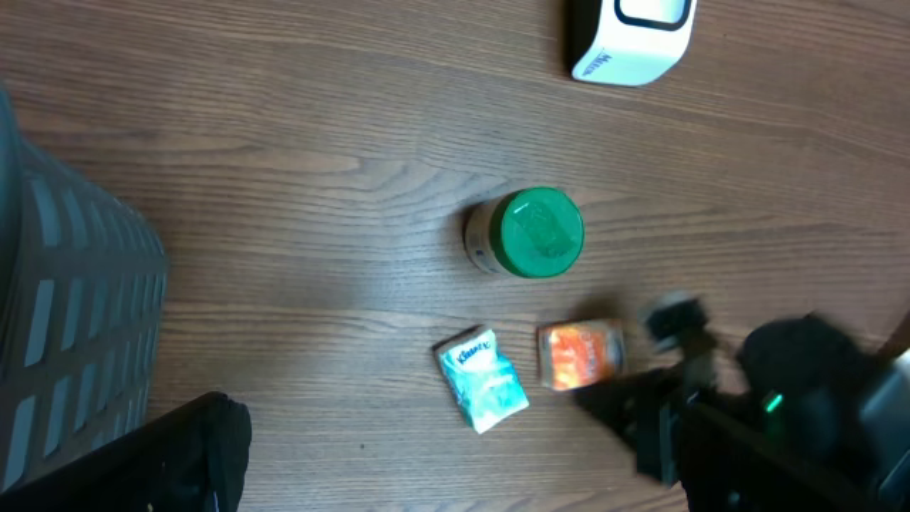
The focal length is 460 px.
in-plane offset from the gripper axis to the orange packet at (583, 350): 11.1 cm right and 17.9 cm down
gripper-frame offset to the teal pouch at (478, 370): 1.8 cm right, 17.1 cm down and 22.0 cm forward
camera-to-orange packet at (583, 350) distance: 40.3 cm
